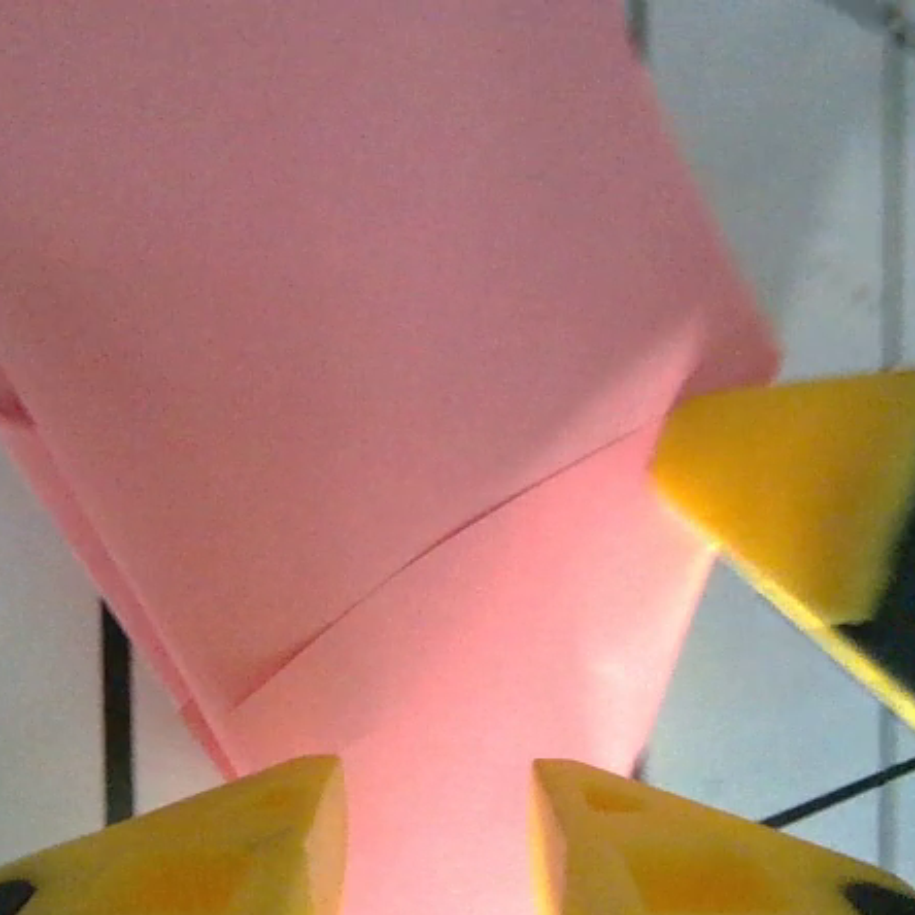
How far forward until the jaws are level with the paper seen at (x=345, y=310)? 38 mm along the approach axis.
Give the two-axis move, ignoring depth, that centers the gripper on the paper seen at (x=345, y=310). Correction is 12 mm to the left and 47 mm up.
